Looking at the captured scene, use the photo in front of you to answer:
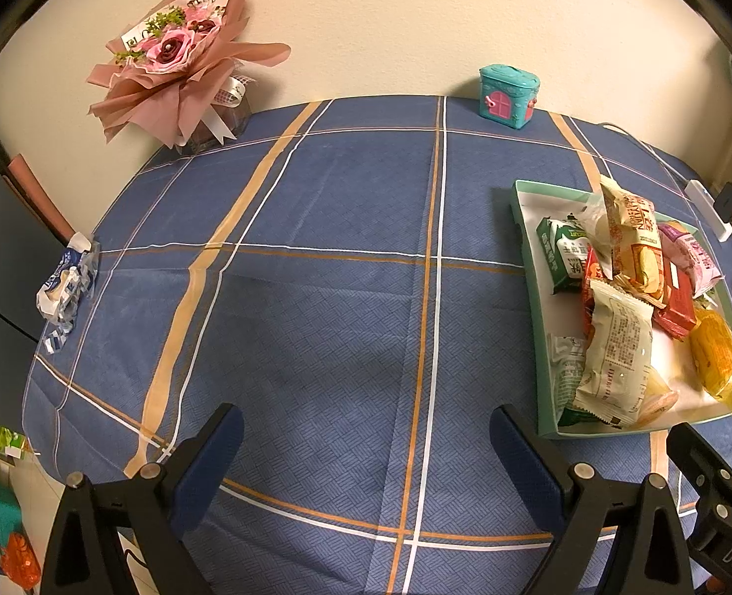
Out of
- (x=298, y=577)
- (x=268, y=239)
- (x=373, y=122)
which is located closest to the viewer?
(x=298, y=577)

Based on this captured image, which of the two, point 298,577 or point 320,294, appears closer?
point 298,577

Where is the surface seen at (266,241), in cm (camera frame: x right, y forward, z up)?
(-10.0, 29.3, 5.8)

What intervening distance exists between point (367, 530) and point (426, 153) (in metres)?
0.38

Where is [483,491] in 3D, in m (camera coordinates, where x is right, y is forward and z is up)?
(0.075, 0.152, -0.121)

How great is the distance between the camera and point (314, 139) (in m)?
0.39

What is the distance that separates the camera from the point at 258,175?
1.199 ft

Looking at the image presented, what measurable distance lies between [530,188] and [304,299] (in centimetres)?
24.0

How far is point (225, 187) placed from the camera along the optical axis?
0.37 m

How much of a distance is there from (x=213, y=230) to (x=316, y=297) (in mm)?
175

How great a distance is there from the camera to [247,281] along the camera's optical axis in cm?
26.8

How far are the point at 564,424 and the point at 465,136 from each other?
35.5 centimetres

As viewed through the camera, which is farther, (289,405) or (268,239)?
(268,239)

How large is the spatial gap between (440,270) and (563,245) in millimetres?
109

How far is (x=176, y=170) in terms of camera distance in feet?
1.46

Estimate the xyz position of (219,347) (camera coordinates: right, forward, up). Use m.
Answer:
(-0.124, 0.235, -0.041)

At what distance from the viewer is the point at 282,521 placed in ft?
0.51

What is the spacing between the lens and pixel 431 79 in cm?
42.5

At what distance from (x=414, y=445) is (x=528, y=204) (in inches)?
9.89

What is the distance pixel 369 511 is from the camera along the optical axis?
0.16 m

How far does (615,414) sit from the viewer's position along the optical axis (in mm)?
132

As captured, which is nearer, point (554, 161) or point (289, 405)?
point (289, 405)

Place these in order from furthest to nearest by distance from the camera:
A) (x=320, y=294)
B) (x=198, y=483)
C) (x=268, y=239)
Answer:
1. (x=268, y=239)
2. (x=320, y=294)
3. (x=198, y=483)
